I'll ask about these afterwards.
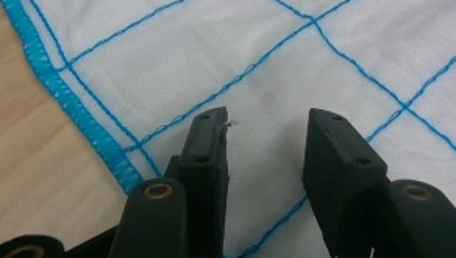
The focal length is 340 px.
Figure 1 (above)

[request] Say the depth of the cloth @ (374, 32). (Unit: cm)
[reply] Looks like 13.7 cm.
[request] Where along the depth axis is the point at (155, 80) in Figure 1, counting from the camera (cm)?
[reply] Estimated at 12.7 cm.
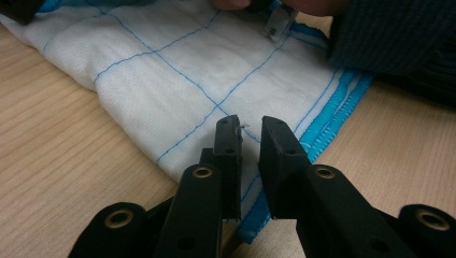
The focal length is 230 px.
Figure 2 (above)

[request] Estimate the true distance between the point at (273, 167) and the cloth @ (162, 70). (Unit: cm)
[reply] Approximately 10.1 cm.
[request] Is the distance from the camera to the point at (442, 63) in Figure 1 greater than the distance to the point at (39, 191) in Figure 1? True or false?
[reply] true
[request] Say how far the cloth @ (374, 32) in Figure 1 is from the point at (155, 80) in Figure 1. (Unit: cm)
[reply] Around 9.0 cm, point to point.
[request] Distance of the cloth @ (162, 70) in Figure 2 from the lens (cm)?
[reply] It's roughly 14.8 cm from the lens.
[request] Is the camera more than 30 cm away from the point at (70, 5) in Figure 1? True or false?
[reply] false
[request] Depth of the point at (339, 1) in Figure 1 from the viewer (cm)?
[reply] Somewhere near 14.3 cm.
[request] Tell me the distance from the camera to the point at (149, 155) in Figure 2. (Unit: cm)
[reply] About 12.3 cm.
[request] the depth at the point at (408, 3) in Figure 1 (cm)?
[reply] It's 14.4 cm away.
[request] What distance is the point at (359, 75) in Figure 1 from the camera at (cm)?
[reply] 12.8 cm or so.
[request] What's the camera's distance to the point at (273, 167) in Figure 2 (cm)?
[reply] Around 8.2 cm.
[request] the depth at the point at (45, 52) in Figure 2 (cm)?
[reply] I'd say 13.5 cm.
